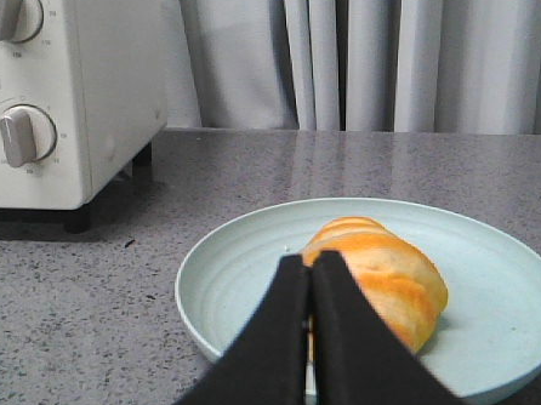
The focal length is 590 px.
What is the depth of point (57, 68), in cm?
36.1
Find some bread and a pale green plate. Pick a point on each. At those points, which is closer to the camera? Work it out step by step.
Bread: at (381, 274), depth ~ 28.2 cm
Pale green plate: at (507, 315), depth ~ 31.7 cm
Comparison: 28.2 < 31.7
Closer: bread
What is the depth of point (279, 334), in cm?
8.2
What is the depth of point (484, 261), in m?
0.36
